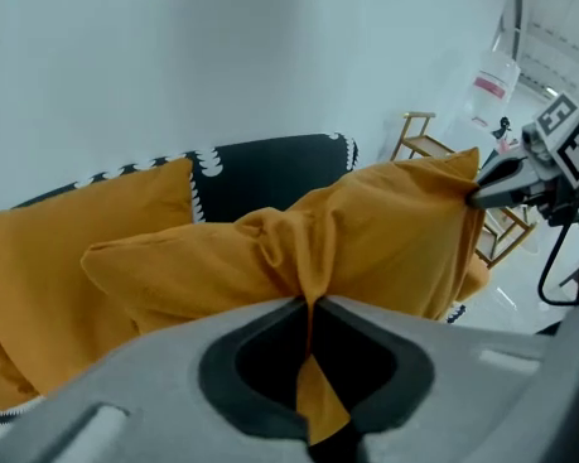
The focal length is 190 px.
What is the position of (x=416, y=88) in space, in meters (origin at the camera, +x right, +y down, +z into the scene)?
(0.616, -0.689, 0.648)

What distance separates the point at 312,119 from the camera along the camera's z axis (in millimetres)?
505

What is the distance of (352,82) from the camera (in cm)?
47.2

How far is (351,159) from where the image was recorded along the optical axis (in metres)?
0.617

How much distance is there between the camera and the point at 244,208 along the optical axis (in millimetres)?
473

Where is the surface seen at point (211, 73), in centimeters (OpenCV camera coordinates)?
(-16.4, -30.5, 29.1)

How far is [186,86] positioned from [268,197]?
0.320m

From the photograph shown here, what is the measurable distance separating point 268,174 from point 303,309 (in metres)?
0.417

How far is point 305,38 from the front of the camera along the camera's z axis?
311mm

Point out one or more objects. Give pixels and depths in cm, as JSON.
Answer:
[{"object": "orange cloth", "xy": [308, 304], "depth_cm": 10.6}]

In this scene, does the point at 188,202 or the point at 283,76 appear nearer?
the point at 188,202

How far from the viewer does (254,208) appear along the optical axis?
19.33 inches

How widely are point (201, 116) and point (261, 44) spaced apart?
7.98 inches

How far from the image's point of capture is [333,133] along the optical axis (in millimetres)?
579

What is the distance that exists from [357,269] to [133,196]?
1.047 ft

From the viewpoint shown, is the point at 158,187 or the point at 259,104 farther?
the point at 259,104

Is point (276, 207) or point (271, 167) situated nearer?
point (271, 167)

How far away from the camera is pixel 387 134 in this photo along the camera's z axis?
78.8 cm
